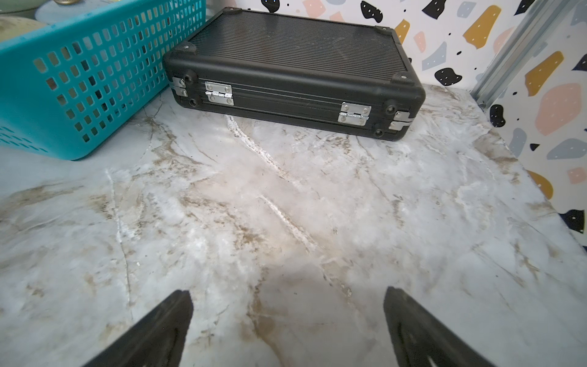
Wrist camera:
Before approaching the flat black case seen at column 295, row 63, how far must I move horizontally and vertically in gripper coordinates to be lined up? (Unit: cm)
right 0.5 cm, then up 9.6 cm

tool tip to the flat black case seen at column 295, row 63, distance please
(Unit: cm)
about 22.9 cm

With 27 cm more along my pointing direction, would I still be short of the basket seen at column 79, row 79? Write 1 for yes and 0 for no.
0

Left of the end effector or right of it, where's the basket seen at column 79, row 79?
left

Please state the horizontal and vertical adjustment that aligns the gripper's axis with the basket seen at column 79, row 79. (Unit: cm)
left 18.3 cm, then up 8.2 cm

